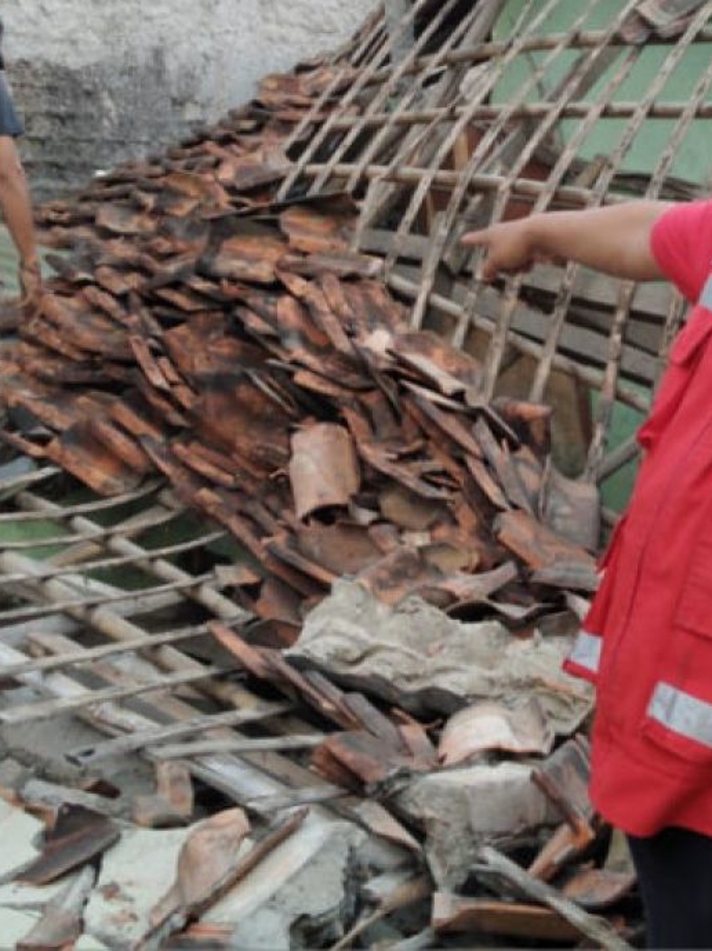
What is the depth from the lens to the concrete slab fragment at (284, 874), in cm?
311.7
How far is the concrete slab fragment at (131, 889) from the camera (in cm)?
321.7
